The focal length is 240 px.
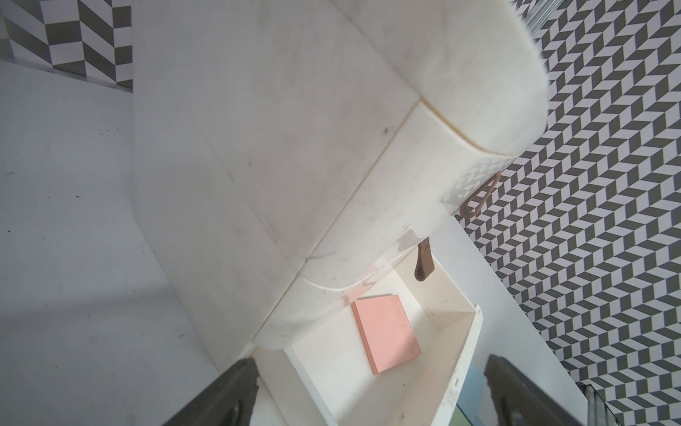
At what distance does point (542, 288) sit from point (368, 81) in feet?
2.59

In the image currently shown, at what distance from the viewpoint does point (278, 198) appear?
95mm

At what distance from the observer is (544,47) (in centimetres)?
60.5

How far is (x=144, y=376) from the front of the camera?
0.17 metres

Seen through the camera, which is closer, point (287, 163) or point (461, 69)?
point (461, 69)

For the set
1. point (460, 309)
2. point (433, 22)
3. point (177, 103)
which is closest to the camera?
point (433, 22)

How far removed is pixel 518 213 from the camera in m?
0.67

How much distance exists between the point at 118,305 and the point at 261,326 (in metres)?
0.13

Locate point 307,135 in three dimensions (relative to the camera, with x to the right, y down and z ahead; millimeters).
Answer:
(-17, -28, 79)

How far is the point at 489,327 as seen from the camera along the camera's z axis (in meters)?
0.46

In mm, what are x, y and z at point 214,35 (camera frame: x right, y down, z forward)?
(-56, -69, 92)

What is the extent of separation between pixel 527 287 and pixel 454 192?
74.1 cm

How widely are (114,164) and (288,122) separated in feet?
0.88

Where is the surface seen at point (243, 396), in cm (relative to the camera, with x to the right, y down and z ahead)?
(-4.0, 5.5, 8.2)

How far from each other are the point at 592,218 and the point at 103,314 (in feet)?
2.78

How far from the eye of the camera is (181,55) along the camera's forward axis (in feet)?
0.35

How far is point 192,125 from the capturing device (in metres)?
0.12

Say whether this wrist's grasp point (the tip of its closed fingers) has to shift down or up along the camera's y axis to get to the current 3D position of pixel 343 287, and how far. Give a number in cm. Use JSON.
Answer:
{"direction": "up", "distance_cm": 2.4}

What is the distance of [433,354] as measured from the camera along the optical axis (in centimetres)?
30.4

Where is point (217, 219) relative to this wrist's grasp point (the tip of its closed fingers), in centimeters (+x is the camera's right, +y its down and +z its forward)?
(-7.6, -5.3, 3.3)

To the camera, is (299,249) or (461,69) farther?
(299,249)

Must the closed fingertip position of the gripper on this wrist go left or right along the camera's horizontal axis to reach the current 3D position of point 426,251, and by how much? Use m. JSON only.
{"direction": "right", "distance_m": 0.058}

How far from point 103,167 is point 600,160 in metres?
0.87

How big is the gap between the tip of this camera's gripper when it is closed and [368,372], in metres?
0.19

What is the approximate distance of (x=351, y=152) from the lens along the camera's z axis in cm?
7.1

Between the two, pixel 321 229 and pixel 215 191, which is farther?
pixel 215 191

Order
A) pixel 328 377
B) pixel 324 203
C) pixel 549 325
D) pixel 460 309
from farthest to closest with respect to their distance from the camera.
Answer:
pixel 549 325 > pixel 460 309 > pixel 328 377 > pixel 324 203
